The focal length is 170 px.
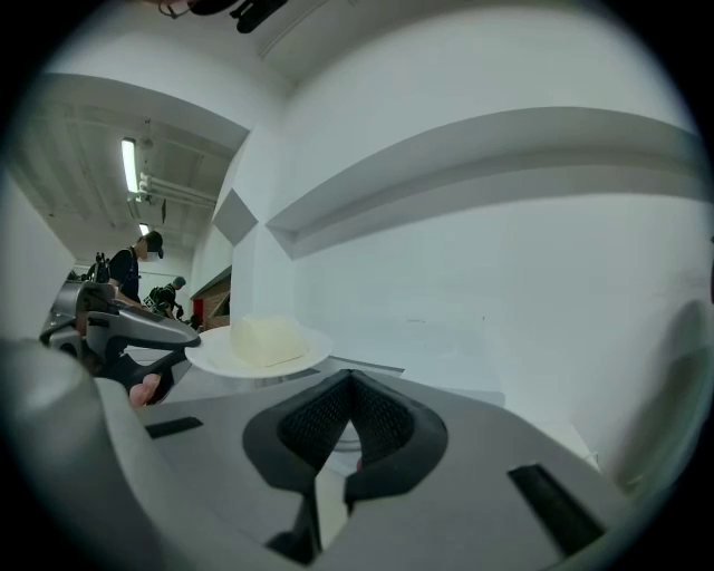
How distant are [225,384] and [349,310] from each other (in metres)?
0.419

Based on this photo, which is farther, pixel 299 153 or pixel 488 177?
pixel 299 153

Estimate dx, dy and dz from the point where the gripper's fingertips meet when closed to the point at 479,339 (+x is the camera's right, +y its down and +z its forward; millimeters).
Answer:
(310, 81, 246)

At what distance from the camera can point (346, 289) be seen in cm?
60.4

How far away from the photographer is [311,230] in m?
0.753

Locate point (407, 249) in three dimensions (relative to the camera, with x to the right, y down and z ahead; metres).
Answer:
(0.153, -0.108, 0.485)

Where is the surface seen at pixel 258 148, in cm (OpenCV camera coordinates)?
(-53.2, -74.1, 68.7)

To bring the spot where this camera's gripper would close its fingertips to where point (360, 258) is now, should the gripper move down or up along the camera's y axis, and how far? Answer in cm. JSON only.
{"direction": "up", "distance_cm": 14.8}

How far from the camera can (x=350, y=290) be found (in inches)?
23.25

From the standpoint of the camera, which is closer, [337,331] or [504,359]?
[504,359]

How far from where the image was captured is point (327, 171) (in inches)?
18.98

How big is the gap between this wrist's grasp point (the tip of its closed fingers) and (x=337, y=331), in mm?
521

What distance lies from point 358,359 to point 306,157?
0.798 meters

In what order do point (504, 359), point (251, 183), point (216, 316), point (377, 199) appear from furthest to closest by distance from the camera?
point (216, 316)
point (251, 183)
point (377, 199)
point (504, 359)

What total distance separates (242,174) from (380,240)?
29.05 inches

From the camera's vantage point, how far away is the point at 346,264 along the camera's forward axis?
2.015 ft

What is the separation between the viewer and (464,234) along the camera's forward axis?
0.395 meters

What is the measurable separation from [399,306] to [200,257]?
377.0 centimetres

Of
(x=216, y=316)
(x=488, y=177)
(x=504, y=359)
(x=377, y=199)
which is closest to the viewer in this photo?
(x=504, y=359)

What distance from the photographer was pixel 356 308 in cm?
57.1

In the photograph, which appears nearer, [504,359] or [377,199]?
[504,359]

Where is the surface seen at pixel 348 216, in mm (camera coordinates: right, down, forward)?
(-30, -268, 629)

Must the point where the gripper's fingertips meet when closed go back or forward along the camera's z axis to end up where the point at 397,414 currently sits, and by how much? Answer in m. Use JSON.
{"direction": "back", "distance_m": 0.040}

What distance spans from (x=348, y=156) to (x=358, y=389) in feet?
1.857

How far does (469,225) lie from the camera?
38.8 centimetres

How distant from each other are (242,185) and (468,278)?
965 millimetres

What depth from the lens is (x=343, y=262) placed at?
0.623m
